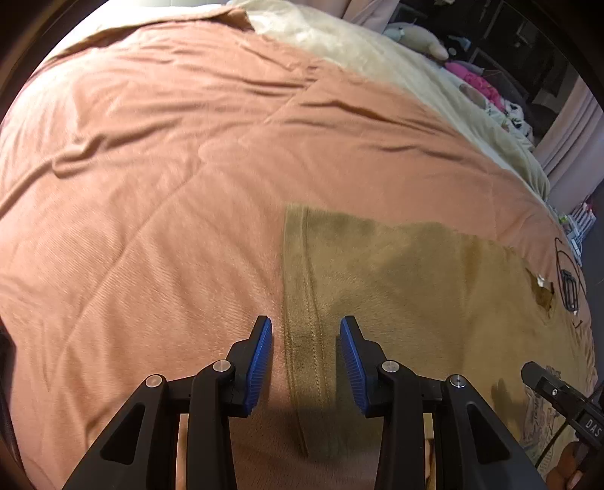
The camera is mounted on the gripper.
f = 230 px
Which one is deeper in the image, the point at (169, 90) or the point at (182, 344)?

the point at (169, 90)

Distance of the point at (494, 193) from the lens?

31.5 cm

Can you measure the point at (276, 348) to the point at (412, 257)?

12.9 cm

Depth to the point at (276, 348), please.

12.6 cm

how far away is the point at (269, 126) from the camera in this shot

25.0 cm

